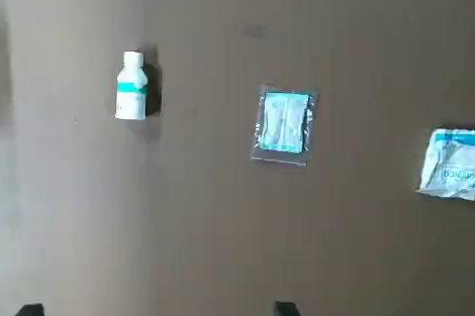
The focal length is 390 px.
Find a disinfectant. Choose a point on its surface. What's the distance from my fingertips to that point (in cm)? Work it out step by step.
Where the fingertips would meet: pixel (162, 306), depth: about 15.6 cm
Disinfectant: pixel (132, 79), depth: about 57.3 cm
Forward = object depth - fingertip depth = 57.3 - 15.6 = 41.7 cm
Right of the fingertips: about -6.7 cm
Down from the fingertips: about -18.7 cm
Total distance = sqrt(forward^2 + right^2 + down^2) = sqrt(41.7^2 + (-6.7)^2 + (-18.7)^2) = 46.2 cm
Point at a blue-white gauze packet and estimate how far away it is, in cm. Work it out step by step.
Location: (458, 151)
Edges: (450, 197), (463, 130)
Span in pixels = sqrt((463 - 450)^2 + (197 - 130)^2) = 68 px
Physical span: about 10.5 cm
Depth = focal length * physical span / span in pixels = 390 * 10.5 / 68 = 60.2 cm
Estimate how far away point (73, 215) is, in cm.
65.4
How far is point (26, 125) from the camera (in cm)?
63.4
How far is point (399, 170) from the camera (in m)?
0.620
